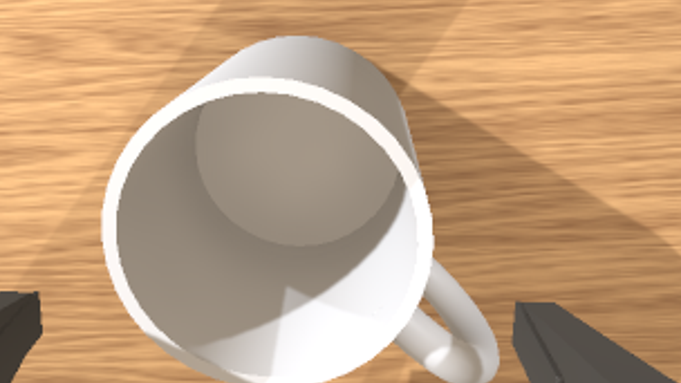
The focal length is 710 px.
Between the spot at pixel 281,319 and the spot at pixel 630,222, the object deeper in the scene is the spot at pixel 630,222.
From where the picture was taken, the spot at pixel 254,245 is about 21.7 centimetres away.
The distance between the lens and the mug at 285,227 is 22.2 centimetres.
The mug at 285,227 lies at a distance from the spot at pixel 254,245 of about 1.2 centimetres.
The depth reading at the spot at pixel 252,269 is 20.2 centimetres.
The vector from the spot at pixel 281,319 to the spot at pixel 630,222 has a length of 11.5 centimetres.
